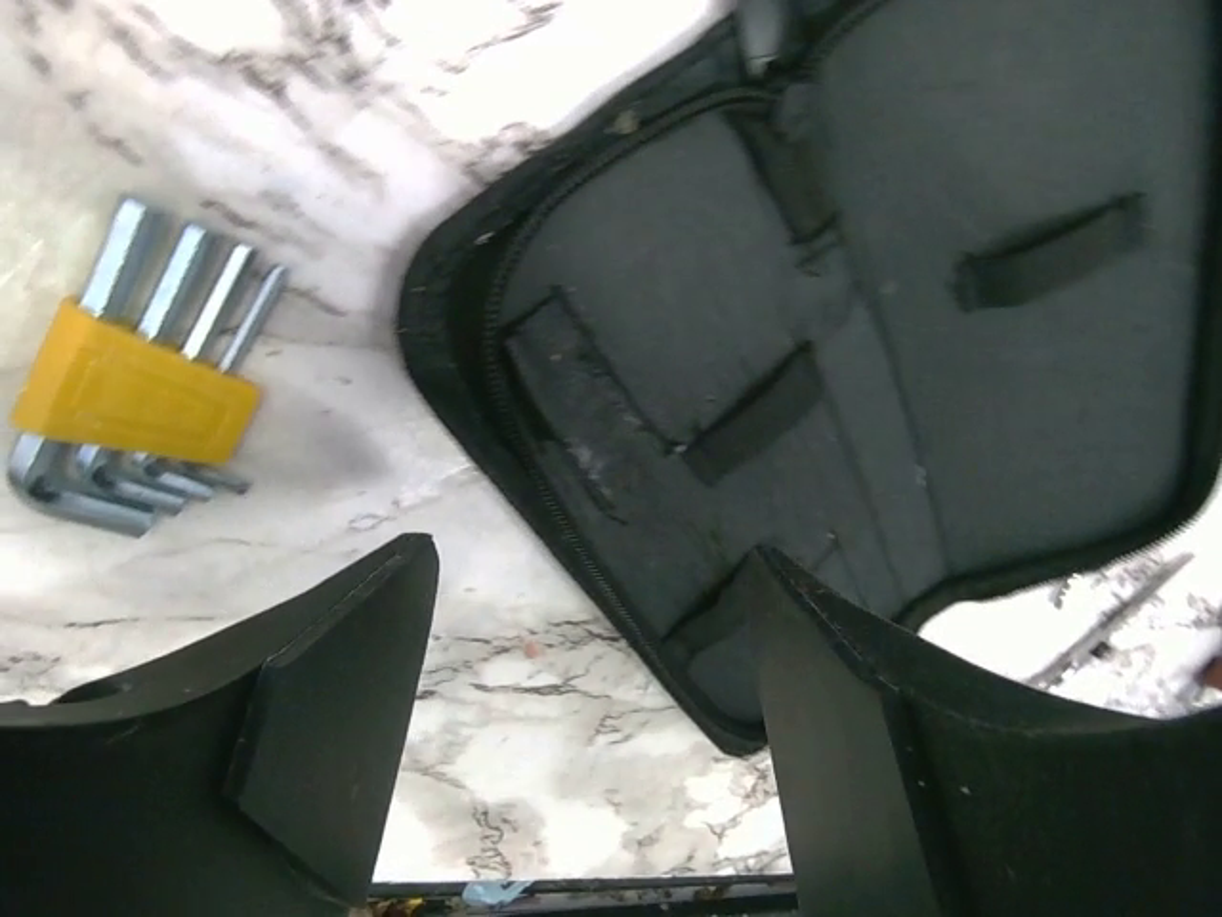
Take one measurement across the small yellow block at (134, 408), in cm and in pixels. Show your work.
Physical span ≈ 2.0 cm
Edges: (116, 448), (163, 346)
Span in the image = √((163 − 116)² + (448 − 346)²) = 112 px
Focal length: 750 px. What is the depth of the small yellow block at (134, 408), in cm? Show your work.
Distance from the camera = focal length × physical span / span in the image = 750 × 2.0 / 112 = 13.4 cm
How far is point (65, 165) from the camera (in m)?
0.115
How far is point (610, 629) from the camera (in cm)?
21.8
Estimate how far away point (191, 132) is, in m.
0.121
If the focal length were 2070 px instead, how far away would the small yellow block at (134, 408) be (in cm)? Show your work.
Distance from the camera = focal length × physical span / span in the image = 2070 × 2.0 / 112 = 37.0 cm
